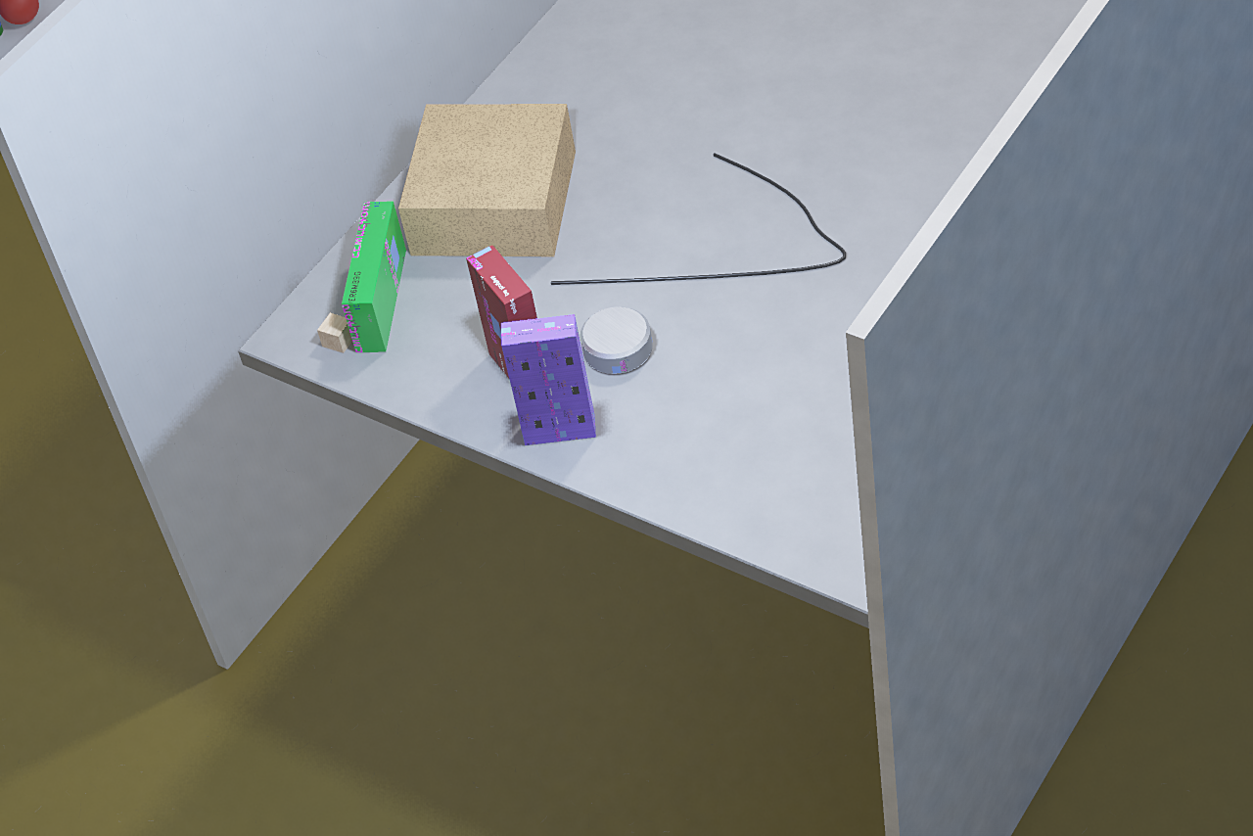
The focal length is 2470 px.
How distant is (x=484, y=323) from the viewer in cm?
295.8

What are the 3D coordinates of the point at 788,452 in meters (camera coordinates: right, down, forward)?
(0.187, 0.040, 2.852)

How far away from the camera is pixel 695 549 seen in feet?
9.18

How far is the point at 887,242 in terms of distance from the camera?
10.022 ft

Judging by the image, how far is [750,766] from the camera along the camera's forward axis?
3.60 meters

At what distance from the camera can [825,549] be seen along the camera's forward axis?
2.75 m

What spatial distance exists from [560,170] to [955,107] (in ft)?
1.72

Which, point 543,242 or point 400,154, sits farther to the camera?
point 400,154

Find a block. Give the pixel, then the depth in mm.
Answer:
(335,333), 3023 mm

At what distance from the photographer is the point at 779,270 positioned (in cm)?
303.9

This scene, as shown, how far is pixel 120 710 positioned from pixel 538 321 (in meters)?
1.34

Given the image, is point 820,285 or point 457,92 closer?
point 820,285

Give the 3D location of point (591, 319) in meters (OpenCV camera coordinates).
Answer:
(-0.042, -0.119, 2.981)

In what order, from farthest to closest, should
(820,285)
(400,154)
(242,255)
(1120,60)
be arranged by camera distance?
(400,154) > (242,255) > (820,285) > (1120,60)

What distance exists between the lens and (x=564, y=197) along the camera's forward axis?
3.16m

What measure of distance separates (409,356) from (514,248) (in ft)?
0.67

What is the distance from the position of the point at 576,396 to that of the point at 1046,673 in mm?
874

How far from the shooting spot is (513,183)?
3.08m
